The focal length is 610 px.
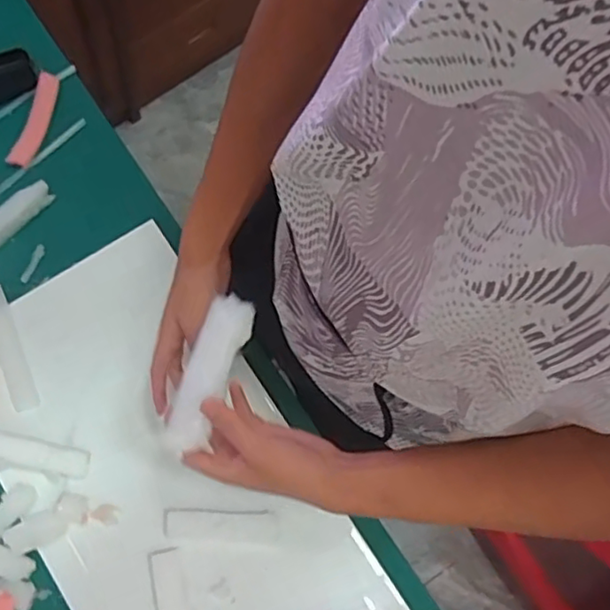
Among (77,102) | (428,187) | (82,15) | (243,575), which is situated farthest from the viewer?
(82,15)

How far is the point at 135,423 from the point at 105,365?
7.6 cm

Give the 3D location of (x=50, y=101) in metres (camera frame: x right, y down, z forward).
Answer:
(-0.313, -0.247, 0.743)

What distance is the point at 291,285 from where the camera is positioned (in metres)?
0.535

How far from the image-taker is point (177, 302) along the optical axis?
1.848 ft

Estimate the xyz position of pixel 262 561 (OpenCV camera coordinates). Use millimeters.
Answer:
(-46, 271, 621)

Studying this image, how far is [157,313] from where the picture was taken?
69.3cm

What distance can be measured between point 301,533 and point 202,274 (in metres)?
0.293

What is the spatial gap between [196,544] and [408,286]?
0.400 meters

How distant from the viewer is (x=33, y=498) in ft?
1.980

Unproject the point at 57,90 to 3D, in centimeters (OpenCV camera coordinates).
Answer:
(-30.7, -26.1, 75.2)

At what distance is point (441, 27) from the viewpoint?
0.255 m

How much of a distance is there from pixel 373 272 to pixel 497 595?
1.310 metres

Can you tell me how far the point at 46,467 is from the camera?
0.613 m

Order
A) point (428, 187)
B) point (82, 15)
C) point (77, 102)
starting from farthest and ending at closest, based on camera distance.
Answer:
point (82, 15), point (77, 102), point (428, 187)

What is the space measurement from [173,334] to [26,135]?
1.173ft

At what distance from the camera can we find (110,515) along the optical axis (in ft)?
2.008

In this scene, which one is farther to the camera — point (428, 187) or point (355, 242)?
point (355, 242)

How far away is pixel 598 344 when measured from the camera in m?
0.276

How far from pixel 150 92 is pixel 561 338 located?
1.498 m

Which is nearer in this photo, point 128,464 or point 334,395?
point 334,395

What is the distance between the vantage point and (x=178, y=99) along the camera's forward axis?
5.407 feet

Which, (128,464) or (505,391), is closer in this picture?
(505,391)
